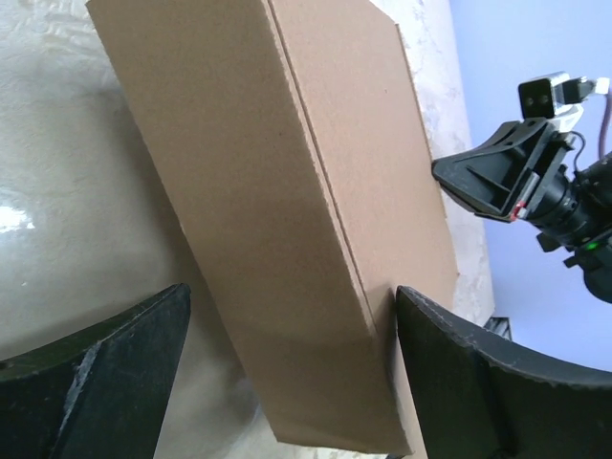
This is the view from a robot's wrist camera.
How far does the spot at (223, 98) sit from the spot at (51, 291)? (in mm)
104 millimetres
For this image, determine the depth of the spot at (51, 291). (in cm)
14.6 centimetres
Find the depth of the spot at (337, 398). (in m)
0.133 metres
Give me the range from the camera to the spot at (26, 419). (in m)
0.063 metres
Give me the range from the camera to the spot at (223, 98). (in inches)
4.5 inches
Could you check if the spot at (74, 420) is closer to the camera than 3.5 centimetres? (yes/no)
No
